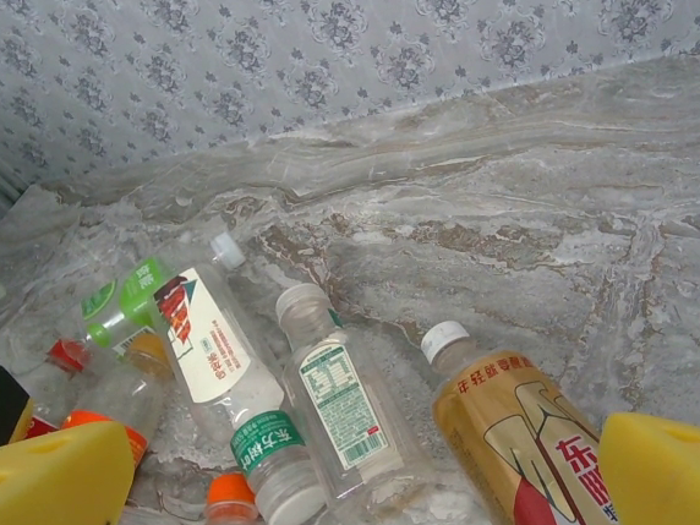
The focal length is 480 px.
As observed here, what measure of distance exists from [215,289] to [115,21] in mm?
381

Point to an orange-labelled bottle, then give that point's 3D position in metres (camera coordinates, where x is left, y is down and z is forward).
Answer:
(518,443), at (-0.078, 0.083, 0.218)

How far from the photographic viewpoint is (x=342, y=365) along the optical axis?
0.284 metres

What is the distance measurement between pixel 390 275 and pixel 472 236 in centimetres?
7.5

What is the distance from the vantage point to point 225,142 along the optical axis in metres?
0.655

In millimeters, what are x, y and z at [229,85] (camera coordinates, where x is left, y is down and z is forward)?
(147, -217, 584)

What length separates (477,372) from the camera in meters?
0.247

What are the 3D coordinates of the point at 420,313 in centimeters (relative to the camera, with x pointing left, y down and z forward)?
(-5.3, 3.9, 36.0)

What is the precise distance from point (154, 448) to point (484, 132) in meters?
0.403

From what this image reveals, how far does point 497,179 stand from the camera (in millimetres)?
424

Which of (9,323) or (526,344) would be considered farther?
(9,323)

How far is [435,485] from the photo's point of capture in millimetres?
280

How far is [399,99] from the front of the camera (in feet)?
1.852

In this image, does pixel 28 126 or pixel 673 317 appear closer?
pixel 673 317

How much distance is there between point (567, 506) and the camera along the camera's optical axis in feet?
0.640

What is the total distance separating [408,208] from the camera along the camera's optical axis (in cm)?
43.7

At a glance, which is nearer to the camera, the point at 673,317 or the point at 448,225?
the point at 673,317

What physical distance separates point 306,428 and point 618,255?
0.247m
